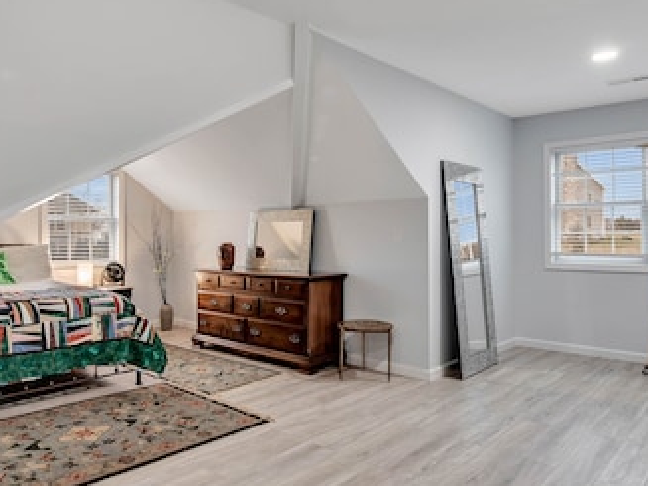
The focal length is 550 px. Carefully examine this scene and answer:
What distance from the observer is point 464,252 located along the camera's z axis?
17.3 feet

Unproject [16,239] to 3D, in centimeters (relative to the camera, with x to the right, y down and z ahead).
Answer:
(-338, -5, 583)

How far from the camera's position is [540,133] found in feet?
20.2

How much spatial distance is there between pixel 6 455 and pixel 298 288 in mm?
2654

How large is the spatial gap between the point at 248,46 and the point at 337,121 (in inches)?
48.7

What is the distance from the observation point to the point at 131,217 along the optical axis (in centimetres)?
682

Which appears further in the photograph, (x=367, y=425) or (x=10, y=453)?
(x=367, y=425)

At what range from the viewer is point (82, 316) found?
416cm

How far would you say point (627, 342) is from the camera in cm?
562

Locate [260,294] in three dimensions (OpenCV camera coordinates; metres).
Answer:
(-0.64, 0.50, 5.39)

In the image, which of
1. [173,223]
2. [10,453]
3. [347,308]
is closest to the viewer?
[10,453]

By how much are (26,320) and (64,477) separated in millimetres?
1469

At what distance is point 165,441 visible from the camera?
336cm

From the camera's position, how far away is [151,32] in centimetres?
290

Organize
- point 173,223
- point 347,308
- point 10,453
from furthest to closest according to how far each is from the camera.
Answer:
point 173,223
point 347,308
point 10,453

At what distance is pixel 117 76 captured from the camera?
9.63 feet

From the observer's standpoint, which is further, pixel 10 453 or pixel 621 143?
pixel 621 143

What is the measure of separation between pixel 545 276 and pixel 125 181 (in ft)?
16.6

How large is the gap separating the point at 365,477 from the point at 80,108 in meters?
2.54

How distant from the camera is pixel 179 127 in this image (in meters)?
3.48

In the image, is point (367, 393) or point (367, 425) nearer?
point (367, 425)

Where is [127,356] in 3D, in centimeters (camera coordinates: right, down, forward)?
(-161, 91, 442)

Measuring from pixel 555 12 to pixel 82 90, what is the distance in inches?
111
